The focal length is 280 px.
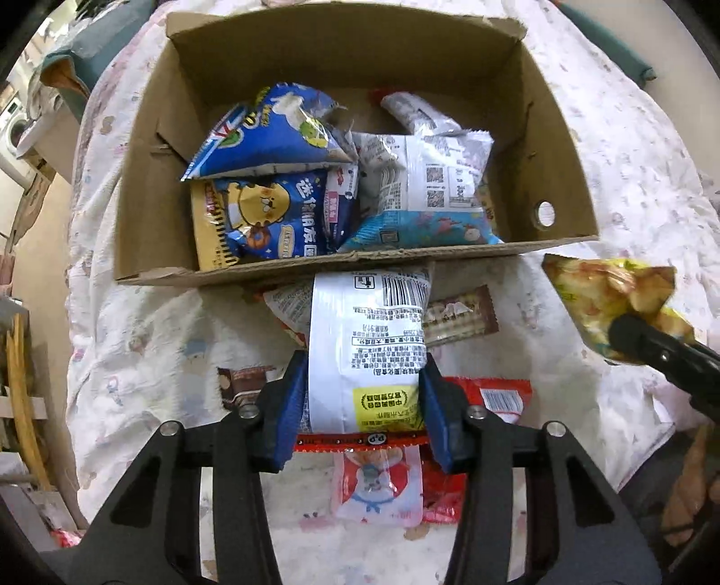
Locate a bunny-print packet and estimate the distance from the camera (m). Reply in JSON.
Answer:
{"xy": [373, 486], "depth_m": 0.136}

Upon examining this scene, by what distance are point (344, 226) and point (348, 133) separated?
63mm

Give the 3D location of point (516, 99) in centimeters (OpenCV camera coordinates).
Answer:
(13.1, -16.0, 16.6)

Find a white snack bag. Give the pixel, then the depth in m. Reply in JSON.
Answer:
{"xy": [369, 341], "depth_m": 0.102}

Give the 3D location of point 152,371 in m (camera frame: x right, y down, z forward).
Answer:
(-0.155, 0.062, 0.156)

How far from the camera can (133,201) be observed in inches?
4.17

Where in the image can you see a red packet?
(490, 401)

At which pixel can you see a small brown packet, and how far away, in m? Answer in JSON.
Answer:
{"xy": [241, 380], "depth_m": 0.155}

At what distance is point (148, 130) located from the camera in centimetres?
10.9

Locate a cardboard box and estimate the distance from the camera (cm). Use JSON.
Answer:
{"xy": [135, 180], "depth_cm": 10.5}

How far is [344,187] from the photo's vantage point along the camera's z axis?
0.169 meters

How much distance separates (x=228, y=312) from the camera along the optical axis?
17.6 cm

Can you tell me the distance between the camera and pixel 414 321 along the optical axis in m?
0.109

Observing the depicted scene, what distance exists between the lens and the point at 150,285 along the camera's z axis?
0.386ft

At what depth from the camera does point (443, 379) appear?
9.4 cm

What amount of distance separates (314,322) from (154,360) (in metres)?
0.150

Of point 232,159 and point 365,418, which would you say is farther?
point 232,159

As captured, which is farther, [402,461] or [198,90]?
[198,90]

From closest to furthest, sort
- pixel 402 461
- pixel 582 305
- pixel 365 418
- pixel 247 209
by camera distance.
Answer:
pixel 365 418 → pixel 582 305 → pixel 402 461 → pixel 247 209

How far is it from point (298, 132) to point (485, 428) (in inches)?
6.73

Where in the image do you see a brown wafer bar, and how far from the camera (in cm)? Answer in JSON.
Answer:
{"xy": [459, 315], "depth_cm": 18.9}

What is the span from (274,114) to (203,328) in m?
0.148

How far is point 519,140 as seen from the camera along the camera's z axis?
0.600ft
